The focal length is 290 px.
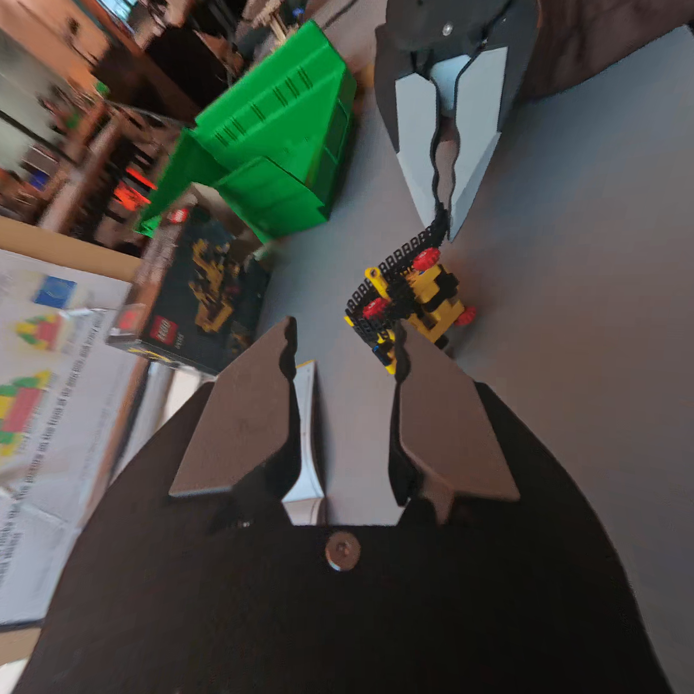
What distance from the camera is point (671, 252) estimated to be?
0.164 meters

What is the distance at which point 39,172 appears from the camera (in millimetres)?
4406

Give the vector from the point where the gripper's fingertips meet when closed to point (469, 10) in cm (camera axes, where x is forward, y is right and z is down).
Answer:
(0.8, 6.8, -17.1)

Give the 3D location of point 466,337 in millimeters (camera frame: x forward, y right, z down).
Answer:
(210, 86, -7)

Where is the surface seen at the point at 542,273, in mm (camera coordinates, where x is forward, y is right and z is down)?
(198, 133, -50)

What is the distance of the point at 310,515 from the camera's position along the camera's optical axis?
0.213 metres

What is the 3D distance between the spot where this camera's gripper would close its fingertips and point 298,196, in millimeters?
222

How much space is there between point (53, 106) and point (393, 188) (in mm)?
6685

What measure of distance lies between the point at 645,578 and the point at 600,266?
16.3 centimetres

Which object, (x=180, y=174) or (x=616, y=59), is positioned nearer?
(x=616, y=59)

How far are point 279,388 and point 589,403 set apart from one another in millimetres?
171

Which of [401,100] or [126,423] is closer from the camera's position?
[401,100]

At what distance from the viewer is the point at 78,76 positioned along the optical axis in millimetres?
4086

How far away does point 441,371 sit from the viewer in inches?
3.80

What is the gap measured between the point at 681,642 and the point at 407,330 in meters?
0.168

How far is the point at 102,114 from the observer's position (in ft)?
11.019

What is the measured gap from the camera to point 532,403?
6.87 inches

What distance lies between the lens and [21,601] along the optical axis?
20.7cm

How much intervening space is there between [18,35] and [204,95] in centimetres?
478.0

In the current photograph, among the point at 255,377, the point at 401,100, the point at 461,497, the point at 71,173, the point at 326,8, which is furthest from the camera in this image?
the point at 71,173

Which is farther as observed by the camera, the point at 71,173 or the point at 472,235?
the point at 71,173

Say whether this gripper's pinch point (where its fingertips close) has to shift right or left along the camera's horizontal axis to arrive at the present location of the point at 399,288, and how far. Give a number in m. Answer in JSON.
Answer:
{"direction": "right", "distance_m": 0.032}

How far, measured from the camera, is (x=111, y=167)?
5.189ft

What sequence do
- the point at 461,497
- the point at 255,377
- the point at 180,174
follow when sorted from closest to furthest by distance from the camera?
the point at 461,497 < the point at 255,377 < the point at 180,174

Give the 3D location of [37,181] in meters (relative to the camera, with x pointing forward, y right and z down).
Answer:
(4.416, -4.696, -2.508)

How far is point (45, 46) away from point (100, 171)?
5156 millimetres

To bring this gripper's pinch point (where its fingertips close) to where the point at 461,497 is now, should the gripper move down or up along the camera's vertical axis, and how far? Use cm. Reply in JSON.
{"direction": "down", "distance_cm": 4.7}
